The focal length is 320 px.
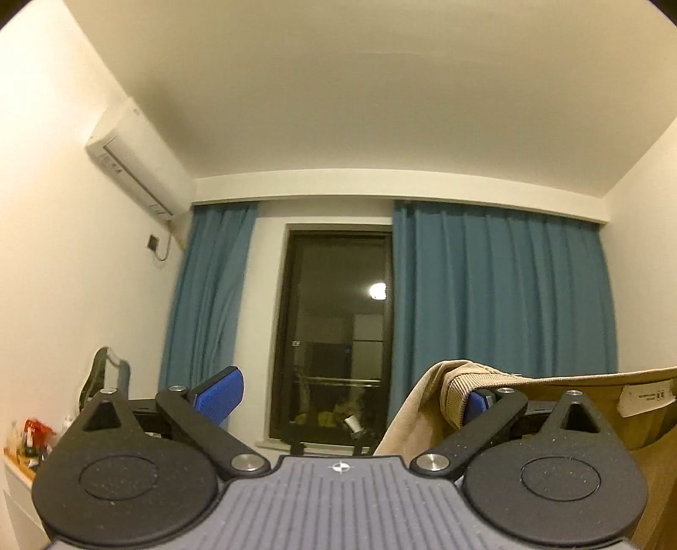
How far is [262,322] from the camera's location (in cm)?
197.7

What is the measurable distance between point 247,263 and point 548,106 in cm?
211.5

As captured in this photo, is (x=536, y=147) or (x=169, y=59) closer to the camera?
(x=169, y=59)

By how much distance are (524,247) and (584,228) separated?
23.51 inches

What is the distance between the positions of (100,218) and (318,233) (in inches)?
57.00

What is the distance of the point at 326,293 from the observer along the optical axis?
209.3 centimetres

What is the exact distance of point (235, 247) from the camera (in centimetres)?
206.6

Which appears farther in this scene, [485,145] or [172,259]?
[172,259]

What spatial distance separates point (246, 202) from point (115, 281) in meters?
1.130

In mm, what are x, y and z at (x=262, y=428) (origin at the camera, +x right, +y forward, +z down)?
(-489, 1777, 858)

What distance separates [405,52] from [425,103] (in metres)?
0.341

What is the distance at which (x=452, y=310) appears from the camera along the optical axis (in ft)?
5.658

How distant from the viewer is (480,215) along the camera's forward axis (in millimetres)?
1881

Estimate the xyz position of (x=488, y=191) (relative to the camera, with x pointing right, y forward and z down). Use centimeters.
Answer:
(97.1, 181.9, -66.1)

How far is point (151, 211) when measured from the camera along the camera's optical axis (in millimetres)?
1656

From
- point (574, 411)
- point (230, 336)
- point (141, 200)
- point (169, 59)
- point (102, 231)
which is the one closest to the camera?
point (574, 411)

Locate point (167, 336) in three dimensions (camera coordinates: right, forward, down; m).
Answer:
(-1.169, 1.861, 0.307)

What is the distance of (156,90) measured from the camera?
4.021 ft

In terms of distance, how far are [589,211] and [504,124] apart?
0.999 metres

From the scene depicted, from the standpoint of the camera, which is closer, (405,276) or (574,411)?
(574,411)

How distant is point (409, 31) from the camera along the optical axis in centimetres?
93.8

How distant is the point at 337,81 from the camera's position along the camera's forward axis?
4.151 ft

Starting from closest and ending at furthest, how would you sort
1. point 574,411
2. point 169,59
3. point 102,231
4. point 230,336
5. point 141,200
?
point 574,411, point 169,59, point 102,231, point 141,200, point 230,336
